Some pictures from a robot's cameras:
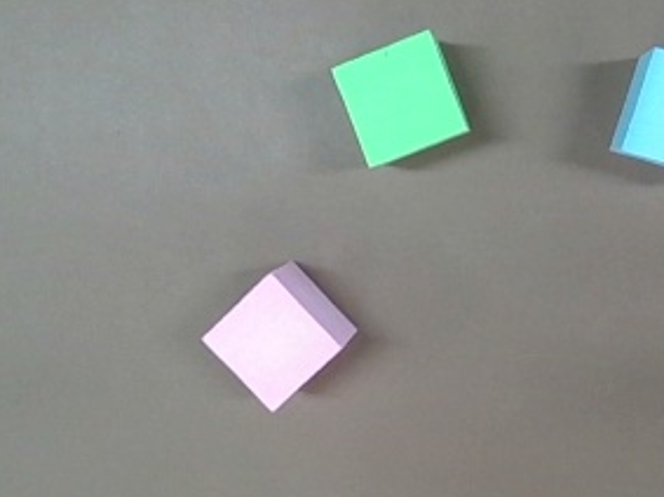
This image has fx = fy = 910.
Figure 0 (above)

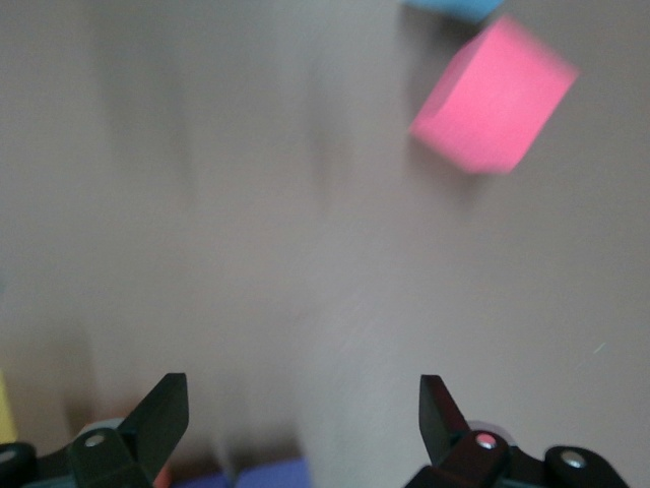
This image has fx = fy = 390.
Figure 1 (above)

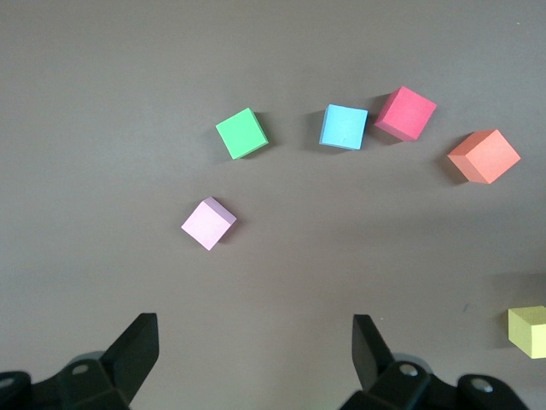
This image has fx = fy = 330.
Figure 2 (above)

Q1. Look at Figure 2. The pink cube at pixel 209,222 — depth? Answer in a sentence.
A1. That's 0.548 meters.

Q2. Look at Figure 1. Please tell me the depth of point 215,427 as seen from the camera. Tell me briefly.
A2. Close to 0.325 meters.

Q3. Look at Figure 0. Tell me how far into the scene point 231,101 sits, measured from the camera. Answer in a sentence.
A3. It's roughly 0.597 meters from the lens.

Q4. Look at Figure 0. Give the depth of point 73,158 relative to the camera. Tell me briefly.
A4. Estimated at 0.620 meters.

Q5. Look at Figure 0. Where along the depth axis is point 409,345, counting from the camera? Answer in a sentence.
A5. Point 409,345 sits about 0.593 meters away.

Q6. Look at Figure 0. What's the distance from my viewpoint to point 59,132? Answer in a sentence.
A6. It's about 0.620 meters away.

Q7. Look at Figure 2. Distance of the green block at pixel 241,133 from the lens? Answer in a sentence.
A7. It's roughly 0.521 meters from the lens.

